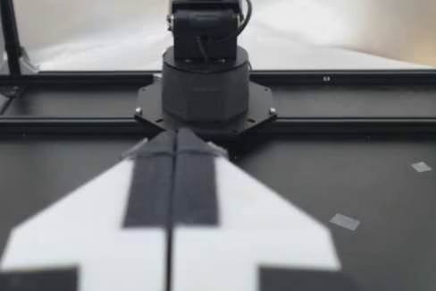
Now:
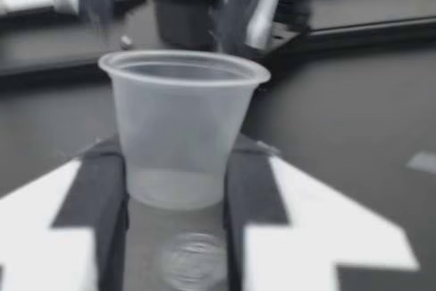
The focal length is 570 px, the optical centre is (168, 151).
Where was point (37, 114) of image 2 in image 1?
[65, 158]
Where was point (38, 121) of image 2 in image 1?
[67, 164]
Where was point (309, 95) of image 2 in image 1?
[270, 166]
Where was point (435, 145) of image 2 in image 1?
[351, 209]
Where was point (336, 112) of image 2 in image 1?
[287, 180]
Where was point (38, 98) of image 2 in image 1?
[66, 147]
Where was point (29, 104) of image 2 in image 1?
[59, 150]
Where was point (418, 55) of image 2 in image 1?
[352, 144]
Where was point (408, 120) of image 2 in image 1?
[336, 191]
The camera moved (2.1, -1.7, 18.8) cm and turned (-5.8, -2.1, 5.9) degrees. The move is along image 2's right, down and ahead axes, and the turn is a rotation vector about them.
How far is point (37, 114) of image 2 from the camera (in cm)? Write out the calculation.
In image 1: (65, 158)
Lens distortion: small
Without the rotation = (65, 158) rotated by (5.8, 2.1, -5.9) degrees = (84, 110)
Disparity in x = 84 - 37 = 47 px
Pixels from centre = 84 - 168 = -84 px
Depth = (focal length × move right - pixels from centre × move ahead) / disparity = (570 × 2.1 - (-84) × 18.8) / 47 = (1197 - (-1579.2)) / 47 = 2776.2 / 47 = 59.1 cm
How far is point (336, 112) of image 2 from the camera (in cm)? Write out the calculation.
In image 1: (287, 180)
Lens distortion: small
Without the rotation = (287, 180) rotated by (5.8, 2.1, -5.9) degrees = (308, 109)
Disparity in x = 308 - 336 = -28 px
Pixels from centre = 308 - 168 = 140 px
Depth = (focal length × move right - pixels from centre × move ahead) / disparity = (570 × 2.1 - 140 × 18.8) / (-28) = (1197 - 2632) / (-28) = -1435 / (-28) = 51.2 cm
